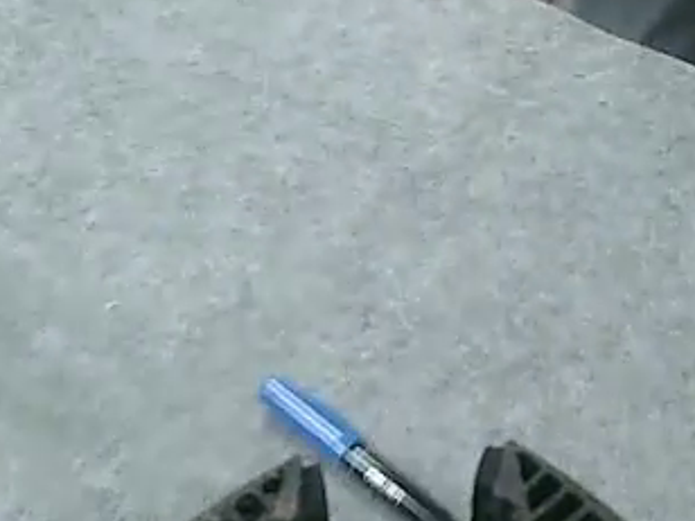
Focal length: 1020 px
- what depth is the spot at pixel (25,371) at
Measure in mm.
= 358
- Which is nearer to us in this shot, the spot at pixel (57,267) or the spot at pixel (632,492)?
= spot at pixel (632,492)
- What is the Euclidean distance between the blue pen at (319,429) and the spot at pixel (240,461)? Measure in mm.
= 27
- Compute the depth of the blue pen at (319,429) in camera coordinates. Measure in mm.
= 329
- Of the spot at pixel (240,461) and the spot at pixel (581,37), which lies nearer to the camera?
= spot at pixel (240,461)
